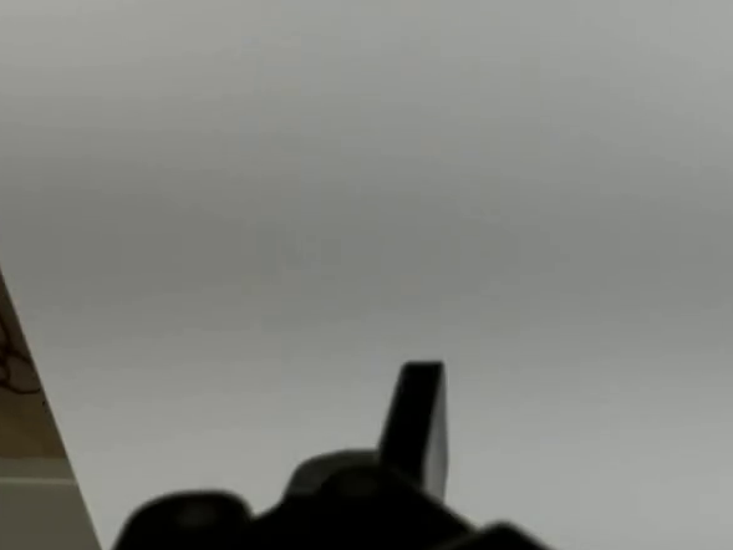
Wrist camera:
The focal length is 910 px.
depth from camera for pixel x=515, y=61
535 mm
Give the depth of pixel x=171, y=442 relative to the camera.
731 mm
Straight-line distance, pixel x=617, y=218 to pixel x=116, y=294?
349 mm
What is the true 3D distance from pixel x=350, y=51 to pixel x=276, y=351?
228 mm
Which is nearer in depth, pixel x=617, y=218 or pixel x=116, y=294?
pixel x=617, y=218
Find the distance between pixel x=350, y=51 and the camera.
552 mm
From the camera, how far is pixel x=629, y=210?
566 mm
How far away from the viewer does pixel x=276, y=351 sit?
670 mm
